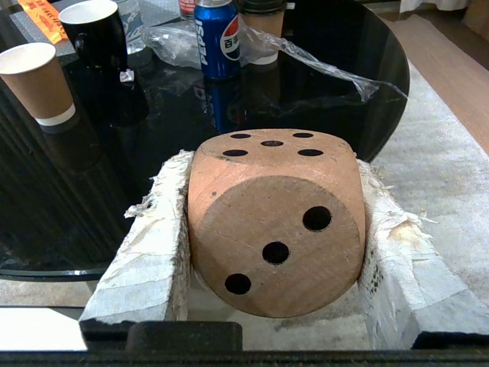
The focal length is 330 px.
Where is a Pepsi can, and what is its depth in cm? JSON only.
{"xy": [216, 37], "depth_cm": 49.0}
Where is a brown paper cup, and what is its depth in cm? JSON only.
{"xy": [26, 67], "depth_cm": 42.2}
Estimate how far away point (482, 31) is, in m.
1.43
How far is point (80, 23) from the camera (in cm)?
48.6
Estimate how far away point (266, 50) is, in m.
0.54
